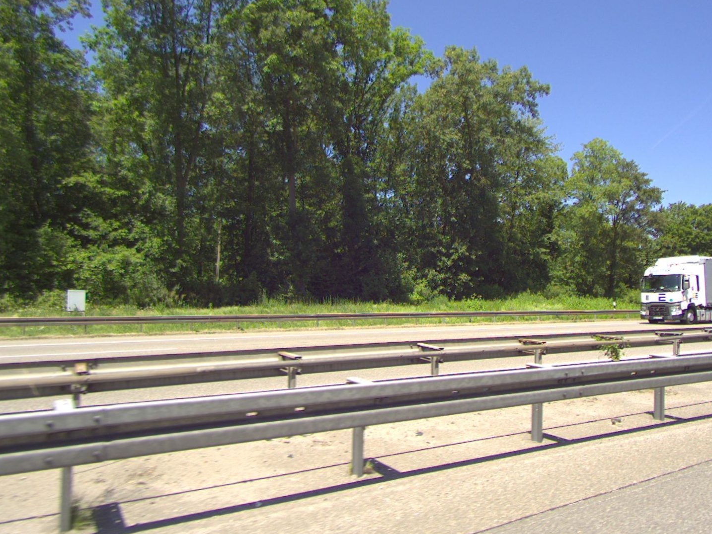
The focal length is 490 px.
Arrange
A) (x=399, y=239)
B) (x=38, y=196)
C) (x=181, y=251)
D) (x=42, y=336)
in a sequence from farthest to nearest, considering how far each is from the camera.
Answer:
(x=399, y=239), (x=38, y=196), (x=181, y=251), (x=42, y=336)

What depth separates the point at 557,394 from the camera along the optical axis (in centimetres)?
435

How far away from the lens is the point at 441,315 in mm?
28276

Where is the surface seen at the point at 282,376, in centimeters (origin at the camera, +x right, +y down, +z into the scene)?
(-78, 112, 517)

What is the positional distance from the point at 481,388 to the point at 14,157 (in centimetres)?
3691

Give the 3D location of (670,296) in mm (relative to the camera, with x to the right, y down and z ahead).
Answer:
(19443, 1775, 29715)

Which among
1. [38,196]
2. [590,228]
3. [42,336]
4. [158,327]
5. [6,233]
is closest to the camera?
[42,336]

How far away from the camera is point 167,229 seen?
36.0 m

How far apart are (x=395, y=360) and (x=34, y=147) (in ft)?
136

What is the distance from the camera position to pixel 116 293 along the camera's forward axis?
3397cm

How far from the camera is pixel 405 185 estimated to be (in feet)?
217

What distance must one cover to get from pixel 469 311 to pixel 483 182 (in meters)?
19.1

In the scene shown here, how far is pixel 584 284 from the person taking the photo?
5470 centimetres

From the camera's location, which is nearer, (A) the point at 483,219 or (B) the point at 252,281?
(B) the point at 252,281

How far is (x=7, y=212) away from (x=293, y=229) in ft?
59.1

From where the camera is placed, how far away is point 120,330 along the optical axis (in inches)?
775

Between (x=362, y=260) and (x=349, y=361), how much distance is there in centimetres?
3659

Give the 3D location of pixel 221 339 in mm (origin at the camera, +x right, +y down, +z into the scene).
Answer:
(-4321, 2264, 15882)

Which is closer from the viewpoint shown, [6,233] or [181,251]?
[6,233]

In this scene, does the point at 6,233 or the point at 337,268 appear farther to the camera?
the point at 337,268

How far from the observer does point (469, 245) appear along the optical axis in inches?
1812

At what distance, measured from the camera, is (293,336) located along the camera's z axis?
1705 cm

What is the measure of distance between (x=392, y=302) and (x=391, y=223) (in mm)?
16557
